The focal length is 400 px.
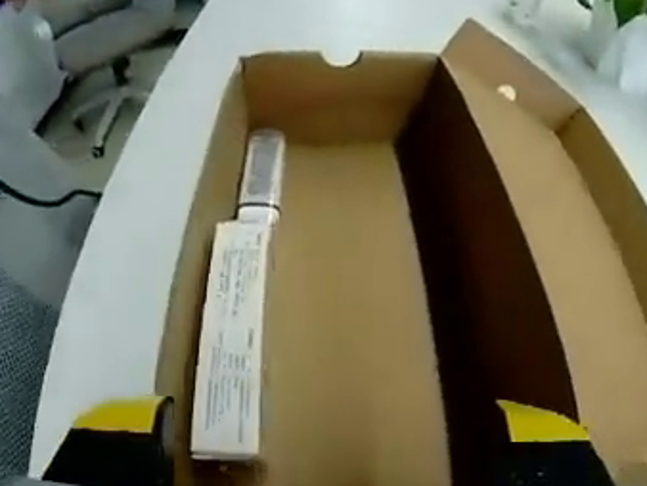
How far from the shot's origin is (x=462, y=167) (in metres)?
0.238

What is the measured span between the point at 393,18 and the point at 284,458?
1.884ft

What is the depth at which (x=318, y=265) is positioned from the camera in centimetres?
26.5

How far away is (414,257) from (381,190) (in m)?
0.065

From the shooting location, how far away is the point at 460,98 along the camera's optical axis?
240 millimetres

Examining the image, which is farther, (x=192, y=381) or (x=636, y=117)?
(x=636, y=117)

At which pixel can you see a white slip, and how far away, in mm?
[230, 333], 170 mm

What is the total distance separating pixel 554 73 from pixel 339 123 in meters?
0.351

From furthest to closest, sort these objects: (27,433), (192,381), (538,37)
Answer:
(538,37) → (27,433) → (192,381)

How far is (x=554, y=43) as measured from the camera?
0.519m

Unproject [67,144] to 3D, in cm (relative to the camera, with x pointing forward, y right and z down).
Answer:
(155.8, -118.3, -43.4)

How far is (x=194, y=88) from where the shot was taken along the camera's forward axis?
1.323 ft

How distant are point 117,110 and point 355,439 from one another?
1.777m

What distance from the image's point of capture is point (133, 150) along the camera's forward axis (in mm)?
343

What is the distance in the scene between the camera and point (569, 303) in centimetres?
15.8

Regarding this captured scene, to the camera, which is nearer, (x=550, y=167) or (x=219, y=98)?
(x=550, y=167)

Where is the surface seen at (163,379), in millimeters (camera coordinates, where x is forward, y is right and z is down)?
(138, -60, 52)

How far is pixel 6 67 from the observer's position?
1.266m

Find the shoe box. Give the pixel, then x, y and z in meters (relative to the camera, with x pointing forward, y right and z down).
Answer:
(542, 240), at (0.177, 0.106, 0.000)
